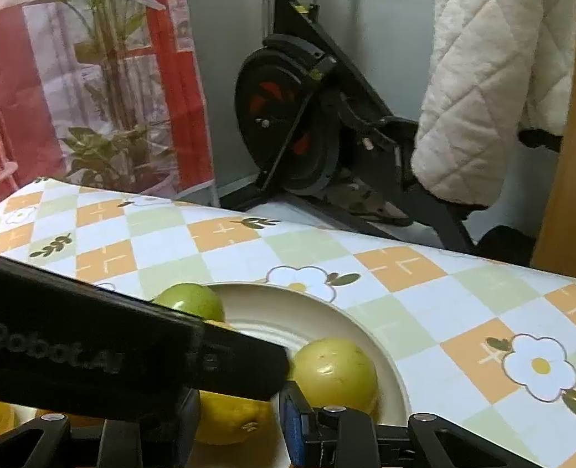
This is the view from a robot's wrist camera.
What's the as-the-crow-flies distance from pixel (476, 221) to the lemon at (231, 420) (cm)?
109.4 centimetres.

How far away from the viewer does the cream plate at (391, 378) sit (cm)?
19.4 centimetres.

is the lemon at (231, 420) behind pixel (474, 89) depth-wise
No.

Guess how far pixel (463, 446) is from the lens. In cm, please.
7.3 centimetres.

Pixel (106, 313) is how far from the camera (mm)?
53 millimetres.

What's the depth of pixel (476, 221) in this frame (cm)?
108.8 centimetres.

